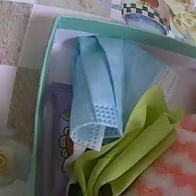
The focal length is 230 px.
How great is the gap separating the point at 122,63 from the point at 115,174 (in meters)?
0.069

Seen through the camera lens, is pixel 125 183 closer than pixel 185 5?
Yes

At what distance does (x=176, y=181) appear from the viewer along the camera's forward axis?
0.117 meters

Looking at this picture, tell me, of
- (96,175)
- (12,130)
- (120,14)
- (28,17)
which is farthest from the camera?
(120,14)

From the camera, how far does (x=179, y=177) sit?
118 mm

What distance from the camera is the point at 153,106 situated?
0.128 meters

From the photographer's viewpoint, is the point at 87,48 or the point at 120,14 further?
the point at 120,14

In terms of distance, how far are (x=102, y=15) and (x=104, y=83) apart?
9.1 cm

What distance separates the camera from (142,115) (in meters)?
0.122

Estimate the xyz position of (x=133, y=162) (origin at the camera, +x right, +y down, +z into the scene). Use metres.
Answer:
(0.019, 0.034, 0.118)

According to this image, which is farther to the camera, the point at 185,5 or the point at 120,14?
the point at 185,5

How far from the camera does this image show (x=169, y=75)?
16.3 cm

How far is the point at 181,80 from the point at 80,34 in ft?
0.316

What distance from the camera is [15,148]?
0.445 ft

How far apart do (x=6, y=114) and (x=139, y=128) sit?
3.37 inches

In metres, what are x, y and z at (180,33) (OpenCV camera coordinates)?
(0.084, -0.067, 0.214)

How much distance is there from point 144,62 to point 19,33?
9.5 cm

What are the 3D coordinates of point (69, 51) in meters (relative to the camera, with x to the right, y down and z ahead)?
(-0.020, -0.034, 0.161)

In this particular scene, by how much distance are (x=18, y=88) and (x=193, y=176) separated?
12.6 cm

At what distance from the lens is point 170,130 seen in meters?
0.126

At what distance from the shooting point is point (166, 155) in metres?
0.125

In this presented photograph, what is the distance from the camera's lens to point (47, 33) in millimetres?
168

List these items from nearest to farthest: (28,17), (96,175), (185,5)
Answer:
(96,175)
(28,17)
(185,5)
